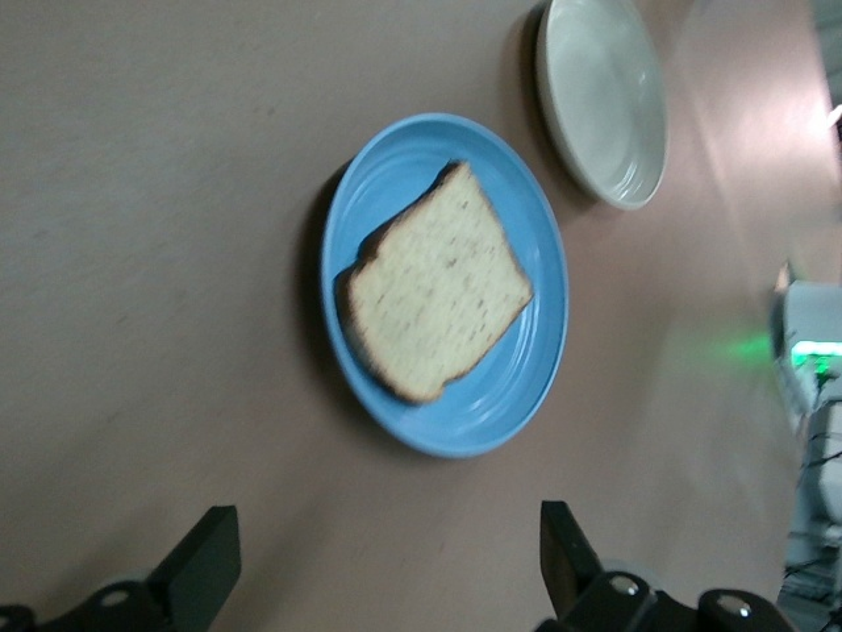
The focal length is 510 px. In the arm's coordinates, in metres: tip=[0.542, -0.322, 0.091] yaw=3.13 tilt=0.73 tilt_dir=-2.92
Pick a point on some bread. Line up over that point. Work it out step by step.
Bread: pixel (437, 286)
Where the gripper would land: (259, 465)
Offset right in the image ≈ 0.099 m
Offset up in the image ≈ 0.091 m
Image right, in the arm's axes = (cos(yaw), sin(yaw)) = (cos(3.13), sin(3.13)) = (-1.000, 0.012)
Image up, in the arm's axes = (-sin(yaw), cos(yaw)) = (-0.012, -1.000)
Move = offset right × image right + offset up × image up = 0.099 × (-1.000, 0.012) + 0.091 × (-0.012, -1.000) = (-0.100, -0.090) m
Goal = tip + move = (0.542, -0.322) + (-0.100, -0.090) = (0.442, -0.412) m
Length of the move = √((-0.100)² + (-0.090)²) = 0.135 m
Already lined up (within 0.02 m)? 0.135 ≥ 0.02, so no
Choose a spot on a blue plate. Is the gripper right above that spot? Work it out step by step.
Blue plate: pixel (480, 411)
Where the gripper would land: (259, 465)
Offset right in the image ≈ 0.144 m
Offset up in the image ≈ 0.014 m
Image right, in the arm's axes = (cos(yaw), sin(yaw)) = (cos(3.13), sin(3.13)) = (-1.000, 0.012)
Image up, in the arm's axes = (-sin(yaw), cos(yaw)) = (-0.012, -1.000)
Move = offset right × image right + offset up × image up = 0.144 × (-1.000, 0.012) + 0.014 × (-0.012, -1.000) = (-0.144, -0.012) m
Goal = tip + move = (0.542, -0.322) + (-0.144, -0.012) = (0.398, -0.334) m
Length of the move = √((-0.144)² + (-0.012)²) = 0.144 m
Lined up (within 0.02 m)? 0.144 ≥ 0.02, so no
